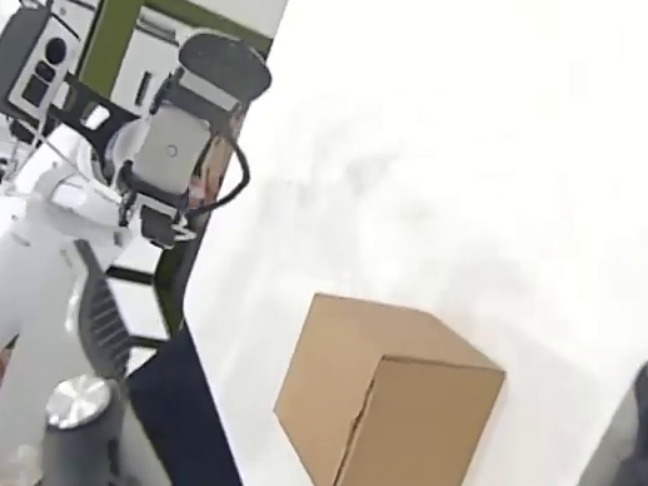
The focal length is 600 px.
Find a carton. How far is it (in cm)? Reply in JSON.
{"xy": [388, 421], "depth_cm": 29.3}
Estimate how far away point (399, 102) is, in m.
0.479
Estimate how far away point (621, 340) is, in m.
0.268
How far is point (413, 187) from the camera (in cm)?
43.7
